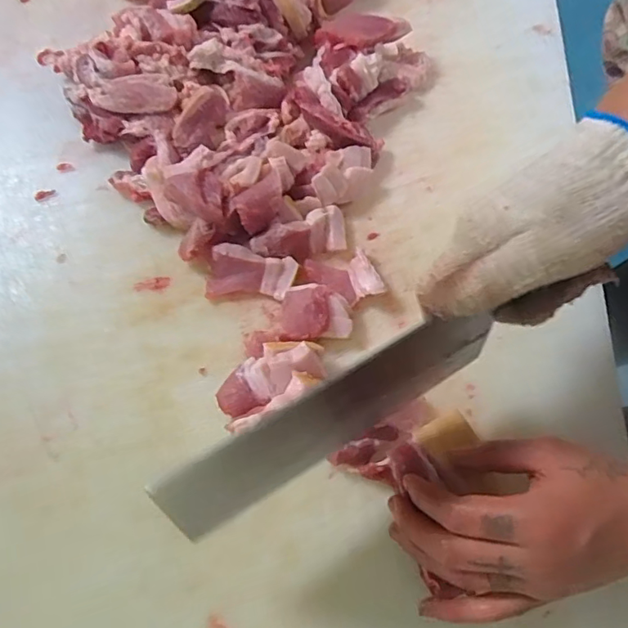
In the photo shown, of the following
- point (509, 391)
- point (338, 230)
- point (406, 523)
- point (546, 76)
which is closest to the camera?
point (406, 523)

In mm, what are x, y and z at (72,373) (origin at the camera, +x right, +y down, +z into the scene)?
(-194, 48, 419)

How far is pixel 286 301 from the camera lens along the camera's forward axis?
1.397ft

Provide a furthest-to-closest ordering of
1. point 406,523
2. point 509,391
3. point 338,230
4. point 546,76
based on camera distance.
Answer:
point 546,76 → point 338,230 → point 509,391 → point 406,523

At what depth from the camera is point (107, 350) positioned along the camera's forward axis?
0.424m

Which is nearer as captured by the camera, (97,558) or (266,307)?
(97,558)

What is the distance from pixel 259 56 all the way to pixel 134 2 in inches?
7.29

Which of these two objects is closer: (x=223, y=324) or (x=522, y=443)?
(x=522, y=443)

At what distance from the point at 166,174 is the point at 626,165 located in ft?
1.077

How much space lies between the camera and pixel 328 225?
45.0 centimetres

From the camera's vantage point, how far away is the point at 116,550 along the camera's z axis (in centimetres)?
36.6

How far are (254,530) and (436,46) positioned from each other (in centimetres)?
50.6

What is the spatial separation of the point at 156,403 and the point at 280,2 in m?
0.395

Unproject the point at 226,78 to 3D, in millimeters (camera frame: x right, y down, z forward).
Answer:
(-82, -223, 492)

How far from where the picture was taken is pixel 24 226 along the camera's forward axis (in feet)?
1.529

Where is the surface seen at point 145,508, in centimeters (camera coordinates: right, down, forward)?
(-12.0, 13.7, 36.9)

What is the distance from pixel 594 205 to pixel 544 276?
0.135 feet

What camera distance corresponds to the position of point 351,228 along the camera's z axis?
0.469 metres

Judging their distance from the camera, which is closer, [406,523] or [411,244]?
[406,523]

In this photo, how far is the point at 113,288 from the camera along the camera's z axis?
0.441 m

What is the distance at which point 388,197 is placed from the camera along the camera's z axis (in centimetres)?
48.1

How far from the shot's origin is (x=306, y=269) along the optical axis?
0.446 m

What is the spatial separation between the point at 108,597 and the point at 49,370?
0.581ft
